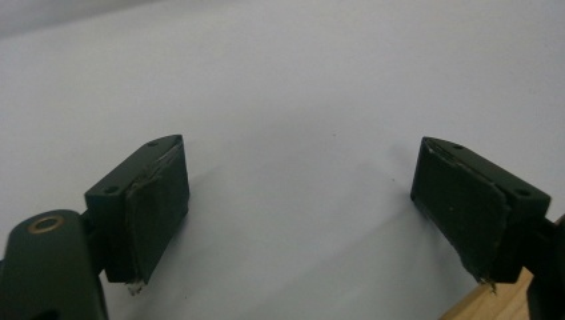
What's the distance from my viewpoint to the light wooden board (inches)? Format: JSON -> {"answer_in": 3.5}
